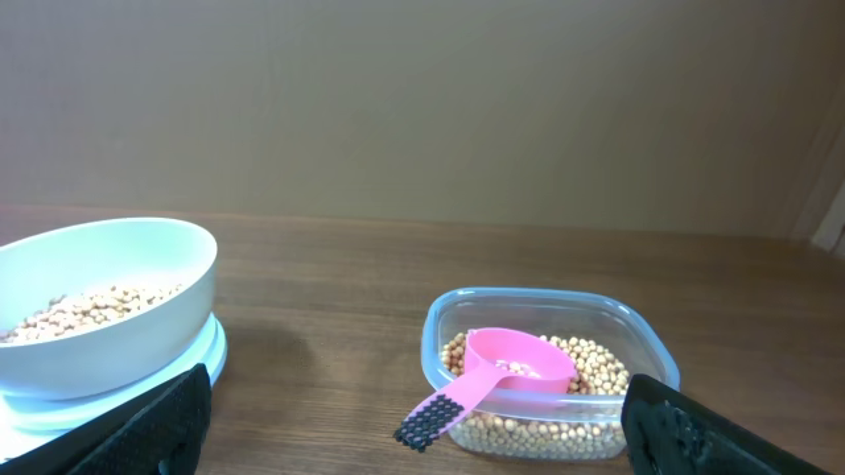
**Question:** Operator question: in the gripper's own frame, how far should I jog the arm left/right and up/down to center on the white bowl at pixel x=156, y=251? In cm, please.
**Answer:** Left by 23.1 cm, down by 9.5 cm

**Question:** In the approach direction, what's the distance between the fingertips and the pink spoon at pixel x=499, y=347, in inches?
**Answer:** 7.4 in

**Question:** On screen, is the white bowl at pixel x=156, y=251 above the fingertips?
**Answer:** Yes

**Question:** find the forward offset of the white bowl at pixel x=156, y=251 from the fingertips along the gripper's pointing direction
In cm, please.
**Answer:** 26.0 cm

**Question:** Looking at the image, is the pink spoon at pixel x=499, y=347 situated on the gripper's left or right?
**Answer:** Right

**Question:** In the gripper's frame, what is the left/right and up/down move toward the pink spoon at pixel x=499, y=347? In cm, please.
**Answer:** Right by 6.0 cm, down by 14.0 cm

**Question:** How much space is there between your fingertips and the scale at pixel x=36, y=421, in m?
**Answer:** 0.297 m

